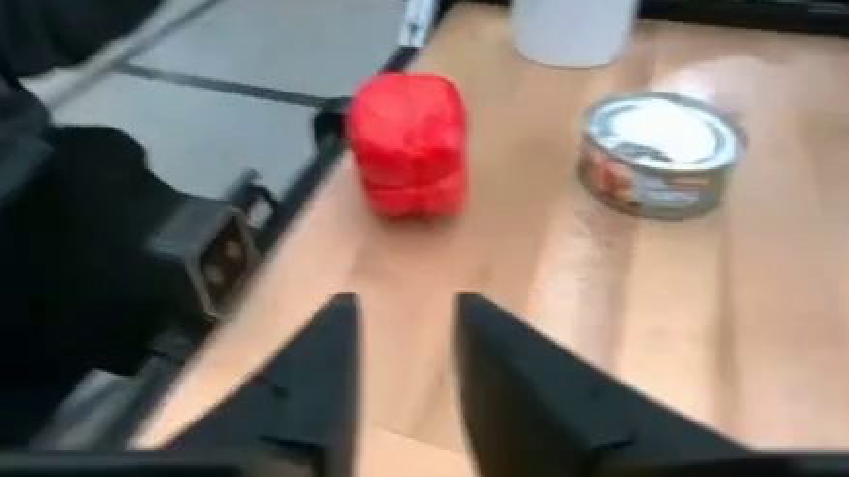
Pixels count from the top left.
With respect to the gripper tips, the lateral displacement of the labelled tin can near (x=663, y=146) is 0.168 m to the right.
The labelled tin can near (x=663, y=146) is at a depth of 0.349 m.
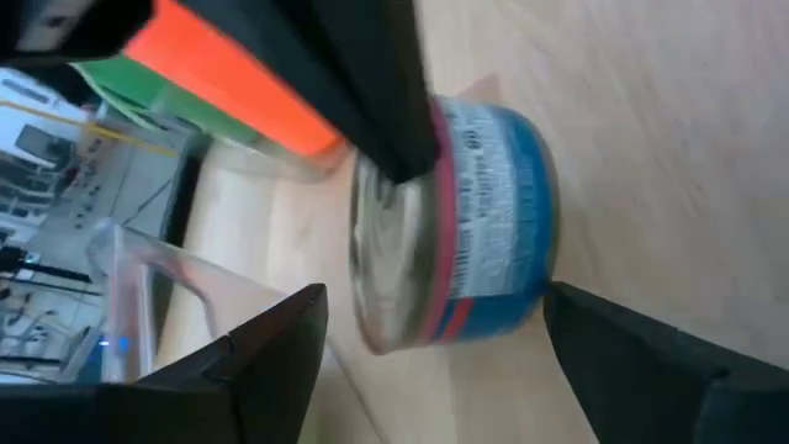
With respect to the gripper tips, the lateral displacement of the can near (x=456, y=228) is 0.004 m to the right.
The can near (x=456, y=228) is at a depth of 0.095 m.
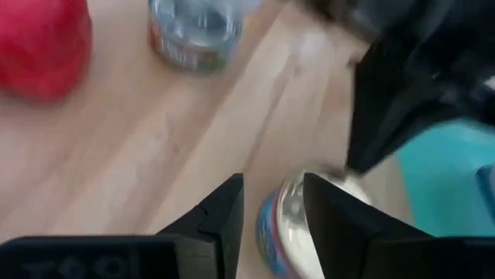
With respect to the gripper tips, the lateral displacement of the silver-lidded tin can near (x=195, y=29) is 0.053 m to the left.
The silver-lidded tin can near (x=195, y=29) is at a depth of 0.196 m.
